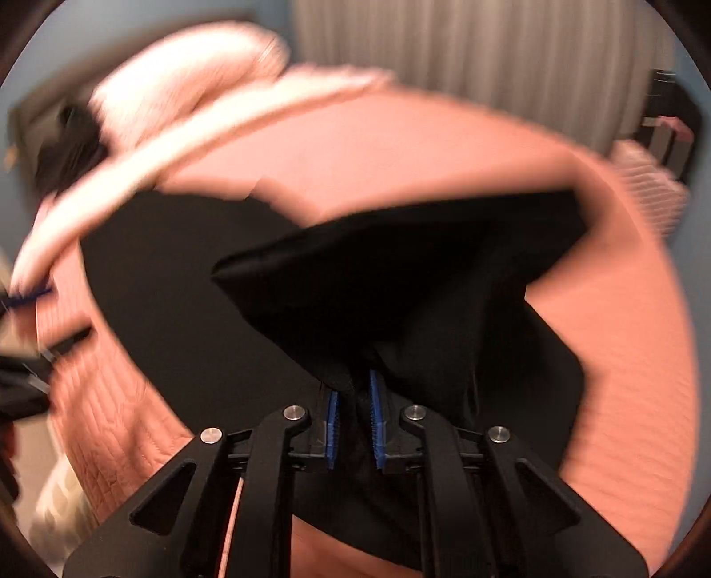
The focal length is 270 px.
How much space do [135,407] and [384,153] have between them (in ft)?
1.637

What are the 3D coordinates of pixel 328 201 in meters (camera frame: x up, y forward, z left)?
(0.114, 0.339, 0.033)

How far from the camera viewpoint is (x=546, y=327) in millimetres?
211

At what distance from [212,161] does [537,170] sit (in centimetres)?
66.1

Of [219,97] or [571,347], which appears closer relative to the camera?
[571,347]

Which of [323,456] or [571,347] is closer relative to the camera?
[323,456]

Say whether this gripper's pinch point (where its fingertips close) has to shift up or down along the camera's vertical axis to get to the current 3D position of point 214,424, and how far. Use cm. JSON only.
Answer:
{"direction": "down", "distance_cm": 6.2}

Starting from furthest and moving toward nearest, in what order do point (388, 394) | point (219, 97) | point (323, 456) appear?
point (219, 97) > point (388, 394) > point (323, 456)

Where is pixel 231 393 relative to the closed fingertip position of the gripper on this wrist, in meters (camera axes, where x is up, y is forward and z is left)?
(-0.041, 0.051, 0.093)

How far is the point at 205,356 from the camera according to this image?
0.199 meters

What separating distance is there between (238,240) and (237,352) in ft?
0.439

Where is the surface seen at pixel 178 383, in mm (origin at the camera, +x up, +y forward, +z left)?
(-77, 183, 144)

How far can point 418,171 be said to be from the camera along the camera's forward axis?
393 mm

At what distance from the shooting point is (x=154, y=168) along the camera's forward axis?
1.460ft

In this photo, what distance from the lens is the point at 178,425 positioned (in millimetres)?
164

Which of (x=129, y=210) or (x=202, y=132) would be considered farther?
(x=202, y=132)

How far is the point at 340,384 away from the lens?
9.8 cm

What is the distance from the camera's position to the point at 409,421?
0.077 metres

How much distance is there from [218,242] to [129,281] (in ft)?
0.427

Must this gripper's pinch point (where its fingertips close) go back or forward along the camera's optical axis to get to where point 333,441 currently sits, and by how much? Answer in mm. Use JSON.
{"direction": "back", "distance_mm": 57}

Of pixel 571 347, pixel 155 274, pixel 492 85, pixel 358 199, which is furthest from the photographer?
pixel 492 85

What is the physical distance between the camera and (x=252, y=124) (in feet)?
1.928

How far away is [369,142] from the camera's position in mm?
467

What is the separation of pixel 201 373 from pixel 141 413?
76mm

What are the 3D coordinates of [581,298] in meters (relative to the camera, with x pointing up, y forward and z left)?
(-0.009, 0.234, -0.259)

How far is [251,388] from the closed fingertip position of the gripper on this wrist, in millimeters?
101

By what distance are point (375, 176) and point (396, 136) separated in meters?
0.193
